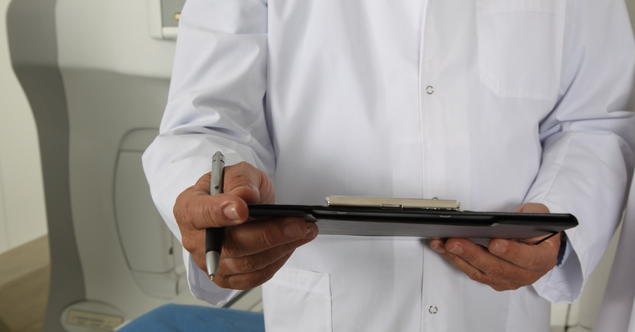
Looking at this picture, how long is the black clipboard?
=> The real-world length of the black clipboard comes to approximately 0.324 m.
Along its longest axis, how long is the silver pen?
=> In the real world, the longest dimension of the silver pen is about 0.125 m.
